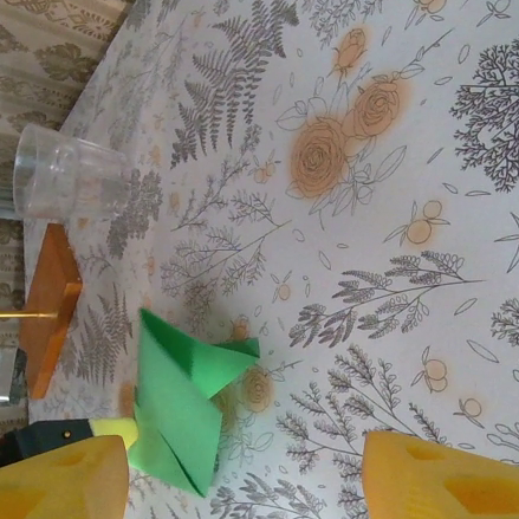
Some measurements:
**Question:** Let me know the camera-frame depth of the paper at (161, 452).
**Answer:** Looks like 335 mm.

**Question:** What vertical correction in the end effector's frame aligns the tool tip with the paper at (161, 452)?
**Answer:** The gripper should go 184 mm down.

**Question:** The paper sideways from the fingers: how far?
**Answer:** Roughly 57 mm left for the paper.

